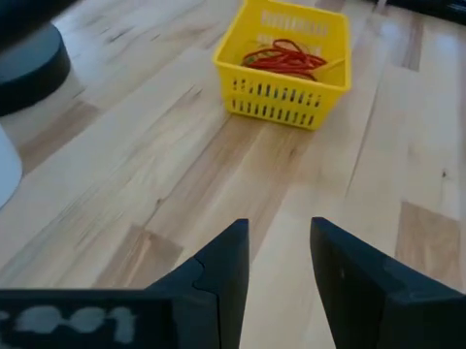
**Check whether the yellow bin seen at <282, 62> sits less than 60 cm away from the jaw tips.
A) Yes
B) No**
A

